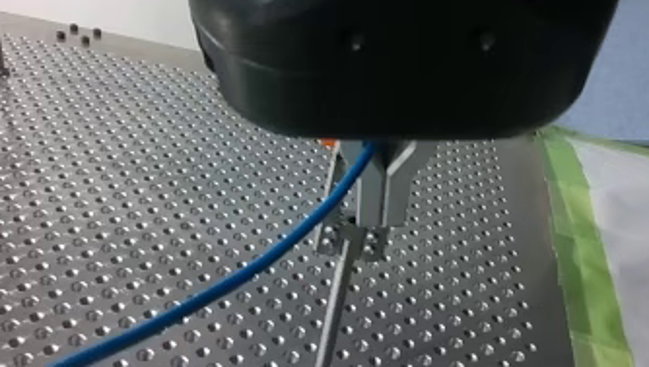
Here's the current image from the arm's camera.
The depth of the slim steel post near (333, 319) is 29.9cm.
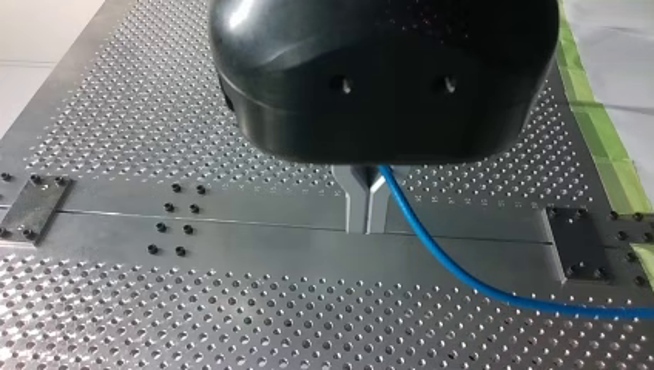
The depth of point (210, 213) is 55.2cm.
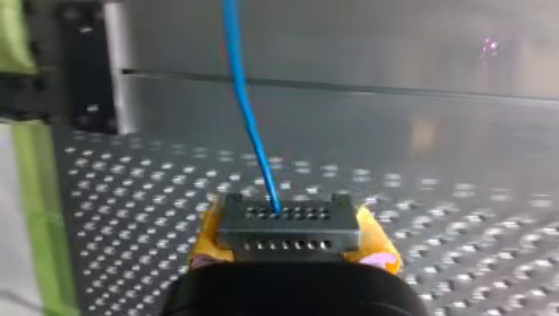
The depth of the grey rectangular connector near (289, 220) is 11.7cm.
